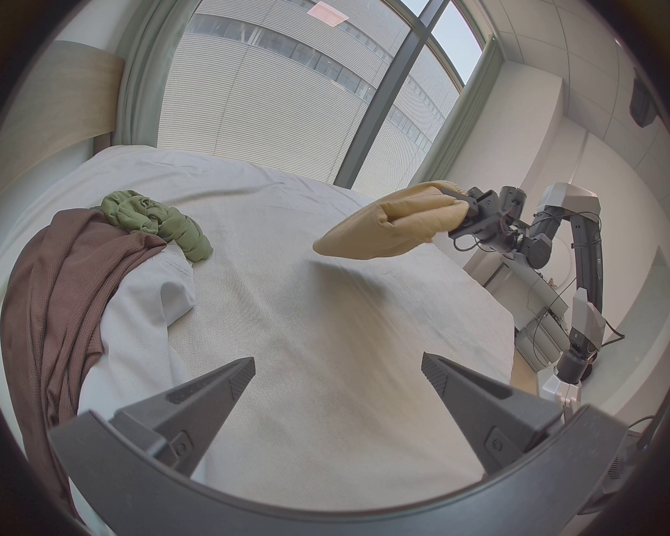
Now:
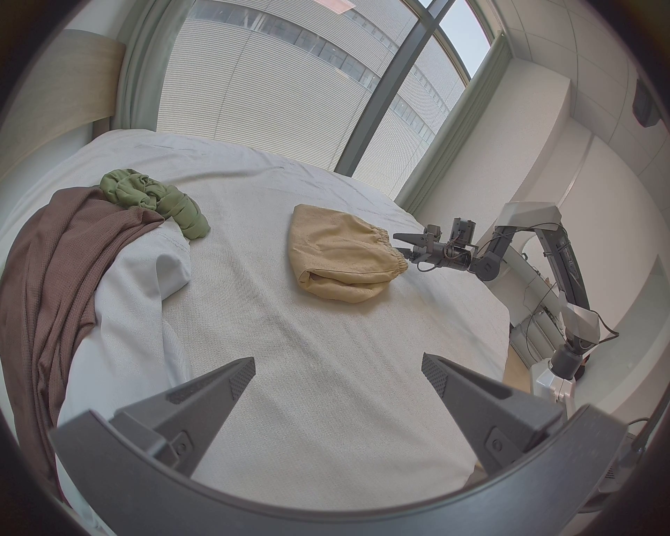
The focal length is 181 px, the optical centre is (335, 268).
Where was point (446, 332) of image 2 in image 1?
[450, 344]
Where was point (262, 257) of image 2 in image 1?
[265, 277]
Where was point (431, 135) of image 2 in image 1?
[428, 143]
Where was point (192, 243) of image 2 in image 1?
[195, 266]
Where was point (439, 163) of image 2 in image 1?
[437, 170]
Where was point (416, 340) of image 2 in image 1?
[420, 355]
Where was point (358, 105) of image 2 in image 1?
[355, 117]
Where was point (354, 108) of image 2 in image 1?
[351, 119]
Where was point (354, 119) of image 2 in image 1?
[351, 131]
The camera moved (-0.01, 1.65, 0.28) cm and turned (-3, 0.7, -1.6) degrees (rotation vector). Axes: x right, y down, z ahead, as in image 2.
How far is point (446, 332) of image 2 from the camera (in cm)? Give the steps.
Match in image 1: (450, 344)
Lens distortion: too large to triangulate
Depth by eye ≈ 36.3 cm
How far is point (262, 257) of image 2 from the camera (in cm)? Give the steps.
Match in image 1: (265, 277)
Lens distortion: small
Corrected for the turn = (265, 277) rotated by (3, -0.7, 1.6) degrees = (262, 266)
Shift in y = 266 - 257 = 9 px, too small to triangulate
Depth by eye ≈ 28.9 cm
